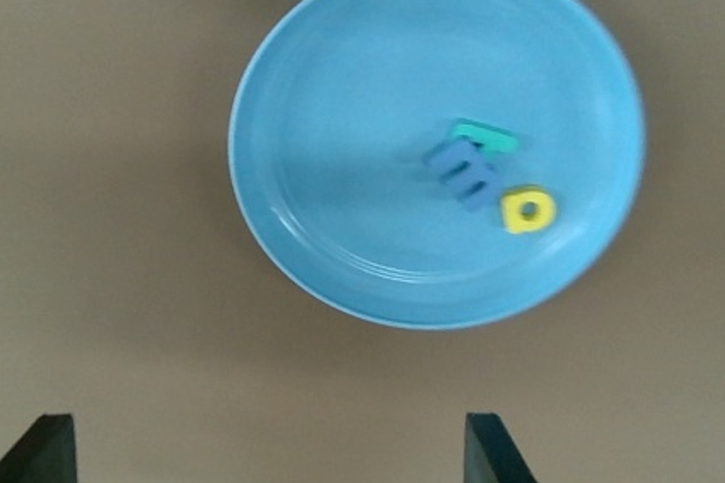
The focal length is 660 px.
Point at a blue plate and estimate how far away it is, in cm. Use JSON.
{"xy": [360, 86], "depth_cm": 32.7}
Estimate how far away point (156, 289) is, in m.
0.399
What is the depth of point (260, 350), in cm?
41.1
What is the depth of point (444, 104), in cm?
32.8
